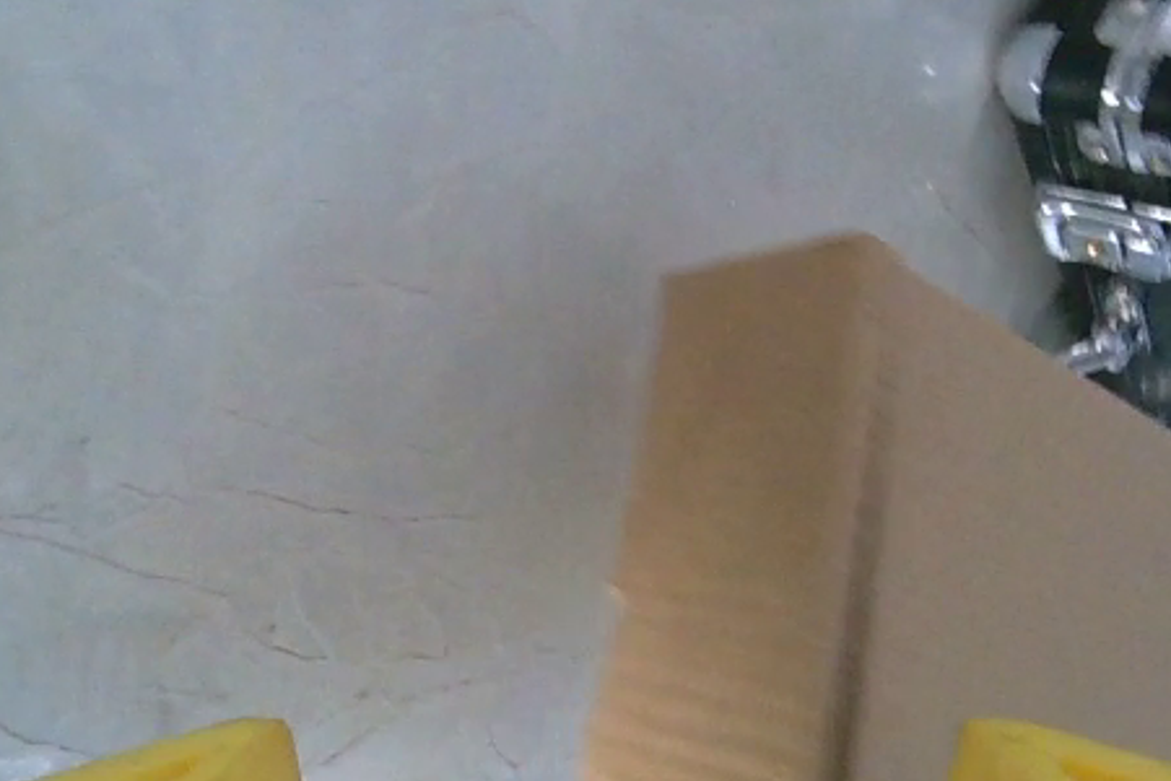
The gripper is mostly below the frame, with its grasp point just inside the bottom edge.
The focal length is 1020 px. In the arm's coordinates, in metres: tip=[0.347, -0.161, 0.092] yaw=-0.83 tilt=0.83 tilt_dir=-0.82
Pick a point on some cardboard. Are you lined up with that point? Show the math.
Cardboard: at (904, 530)
Going straight down, the gripper lands at: (226, 500)
Gap right in the picture ≈ 0.057 m
Gap up in the picture ≈ -0.002 m
Picture right, in the arm's axes = (cos(yaw), sin(yaw)) = (cos(-0.83), sin(-0.83)) = (0.675, -0.738)
Picture up, in the arm's axes = (-sin(yaw), cos(yaw)) = (0.738, 0.675)
Move = gap right × picture right + gap up × picture up = 0.057 × (0.675, -0.738) + (-0.002) × (0.738, 0.675) = (0.037, -0.043) m
Goal = tip + move = (0.347, -0.161) + (0.037, -0.043) = (0.384, -0.204) m
Distance to move = √(0.037² + (-0.043)²) = 0.057 m
Lined up (within 0.02 m)? 0.057 ≥ 0.02, so no
